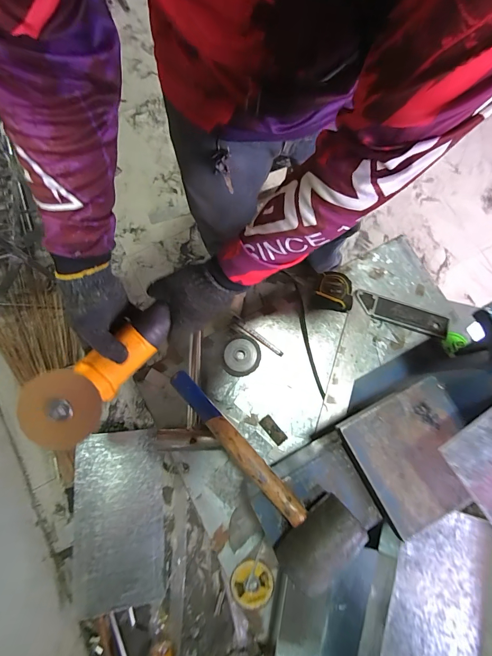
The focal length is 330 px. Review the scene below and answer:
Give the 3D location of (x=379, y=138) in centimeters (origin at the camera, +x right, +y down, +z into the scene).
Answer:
(10.1, -14.4, 25.1)

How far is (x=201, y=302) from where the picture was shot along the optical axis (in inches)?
17.71

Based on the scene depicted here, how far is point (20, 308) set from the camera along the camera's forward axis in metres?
1.01

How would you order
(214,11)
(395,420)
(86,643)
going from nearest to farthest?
(214,11) < (395,420) < (86,643)

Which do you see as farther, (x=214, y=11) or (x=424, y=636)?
(x=424, y=636)

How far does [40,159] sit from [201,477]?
510 mm

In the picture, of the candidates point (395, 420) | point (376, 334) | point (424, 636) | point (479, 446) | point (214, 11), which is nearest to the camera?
point (214, 11)

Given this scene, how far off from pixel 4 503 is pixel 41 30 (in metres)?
1.23

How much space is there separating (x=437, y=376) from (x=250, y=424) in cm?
31.4

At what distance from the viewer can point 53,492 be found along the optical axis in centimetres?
108.5

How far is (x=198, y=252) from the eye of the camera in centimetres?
125.4

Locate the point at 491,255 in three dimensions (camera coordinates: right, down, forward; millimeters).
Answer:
(941, -279, 1264)

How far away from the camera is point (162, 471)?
107.2 centimetres

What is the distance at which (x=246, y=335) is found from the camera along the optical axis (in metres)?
0.63

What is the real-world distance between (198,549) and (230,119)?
1129mm

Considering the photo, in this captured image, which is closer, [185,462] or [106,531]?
[185,462]

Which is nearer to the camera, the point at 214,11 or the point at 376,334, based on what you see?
the point at 214,11

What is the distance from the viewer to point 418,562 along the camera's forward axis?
48.9cm

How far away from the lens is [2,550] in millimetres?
959

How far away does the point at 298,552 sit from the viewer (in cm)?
35.9

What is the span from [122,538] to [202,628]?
0.35m

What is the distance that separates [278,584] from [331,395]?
319 millimetres

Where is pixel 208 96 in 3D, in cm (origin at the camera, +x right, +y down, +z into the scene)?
(-5.0, -30.5, 43.5)
